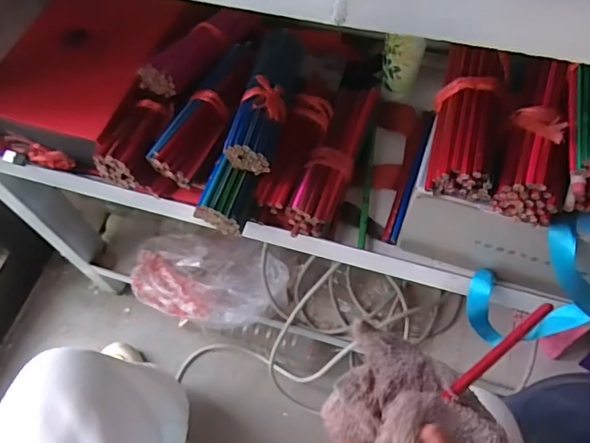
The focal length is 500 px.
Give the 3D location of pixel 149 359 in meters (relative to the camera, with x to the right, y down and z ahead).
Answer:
(-0.277, 0.262, 0.957)

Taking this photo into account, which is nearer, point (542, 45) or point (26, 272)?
point (542, 45)

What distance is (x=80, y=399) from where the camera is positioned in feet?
1.432

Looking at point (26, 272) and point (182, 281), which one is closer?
point (182, 281)

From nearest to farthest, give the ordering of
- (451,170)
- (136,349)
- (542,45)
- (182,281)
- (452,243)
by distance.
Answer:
(542,45) < (451,170) < (452,243) < (182,281) < (136,349)

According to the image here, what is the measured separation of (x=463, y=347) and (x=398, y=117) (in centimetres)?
41.6

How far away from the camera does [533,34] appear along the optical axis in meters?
0.235

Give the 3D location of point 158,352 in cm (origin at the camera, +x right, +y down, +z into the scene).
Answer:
(-26.4, 25.4, 97.1)

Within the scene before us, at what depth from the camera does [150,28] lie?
604mm

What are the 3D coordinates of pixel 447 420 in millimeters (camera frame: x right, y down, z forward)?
(83, 108, 271)

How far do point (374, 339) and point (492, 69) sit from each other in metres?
0.255

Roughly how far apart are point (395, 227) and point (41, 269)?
0.813 meters

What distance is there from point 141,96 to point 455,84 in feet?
1.066

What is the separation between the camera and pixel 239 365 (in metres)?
0.960

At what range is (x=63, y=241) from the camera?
79.7 cm

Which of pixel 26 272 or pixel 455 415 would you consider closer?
pixel 455 415

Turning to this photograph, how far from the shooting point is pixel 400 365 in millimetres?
315

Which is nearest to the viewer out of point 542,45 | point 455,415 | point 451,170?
point 542,45

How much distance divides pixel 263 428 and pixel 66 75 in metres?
0.615

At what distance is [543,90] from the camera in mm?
415

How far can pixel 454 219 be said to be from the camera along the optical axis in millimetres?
481

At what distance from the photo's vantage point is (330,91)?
577 millimetres

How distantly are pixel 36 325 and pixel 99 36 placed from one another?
64.3cm
